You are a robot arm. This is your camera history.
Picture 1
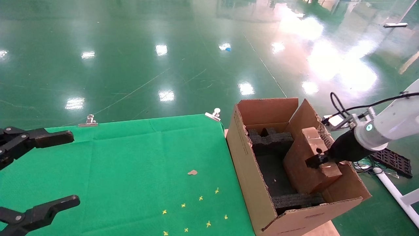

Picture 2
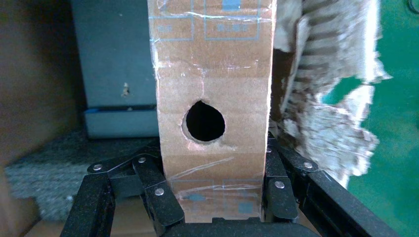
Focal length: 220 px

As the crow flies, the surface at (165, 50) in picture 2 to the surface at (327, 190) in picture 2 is 8.7 centimetres.
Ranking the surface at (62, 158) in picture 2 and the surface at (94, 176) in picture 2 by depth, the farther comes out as the surface at (62, 158) in picture 2.
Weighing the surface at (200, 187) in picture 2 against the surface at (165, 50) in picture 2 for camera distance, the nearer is the surface at (165, 50) in picture 2.
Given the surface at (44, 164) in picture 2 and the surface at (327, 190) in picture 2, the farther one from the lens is the surface at (44, 164) in picture 2.
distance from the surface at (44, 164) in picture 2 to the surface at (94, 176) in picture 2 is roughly 17.8 centimetres
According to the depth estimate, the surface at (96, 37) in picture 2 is 24.7 centimetres from the camera.
